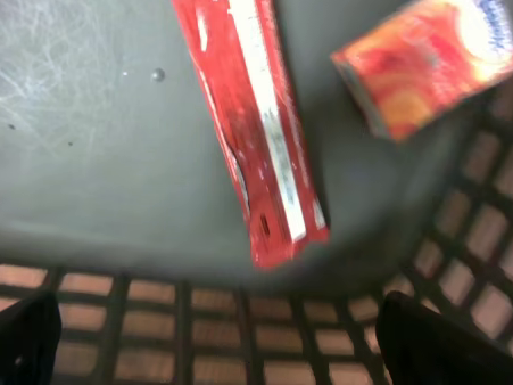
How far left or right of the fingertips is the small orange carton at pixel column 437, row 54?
right by 10.6 centimetres
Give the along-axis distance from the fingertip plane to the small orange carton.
11.3 centimetres
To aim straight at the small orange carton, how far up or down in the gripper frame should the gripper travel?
up by 4.9 centimetres
